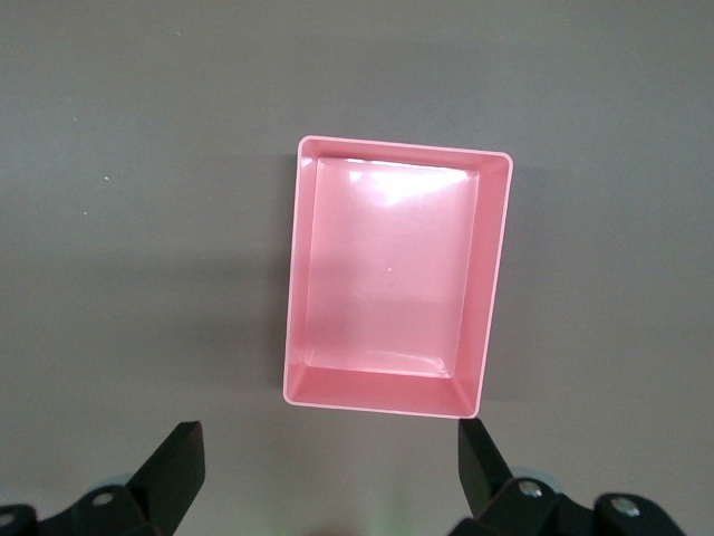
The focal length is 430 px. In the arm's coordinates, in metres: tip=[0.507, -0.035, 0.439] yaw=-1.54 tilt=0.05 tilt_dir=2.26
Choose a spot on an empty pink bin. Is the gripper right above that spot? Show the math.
Empty pink bin: at (379, 395)
Spot straight below the gripper: (360, 266)
Offset right in the image ≈ 0.025 m
Offset up in the image ≈ -0.161 m
Image right, in the arm's axes = (cos(yaw), sin(yaw)) = (cos(-1.54), sin(-1.54)) = (0.031, -1.000)
Image up, in the arm's axes = (-sin(yaw), cos(yaw)) = (1.000, 0.031)
Move = offset right × image right + offset up × image up = 0.025 × (0.031, -1.000) + (-0.161) × (1.000, 0.031) = (-0.160, -0.030) m
Target = tip + move = (0.507, -0.035) + (-0.160, -0.030) = (0.347, -0.065) m
Distance to move = √((-0.160)² + (-0.030)²) = 0.163 m
Lined up (within 0.02 m)? 0.163 ≥ 0.02, so no
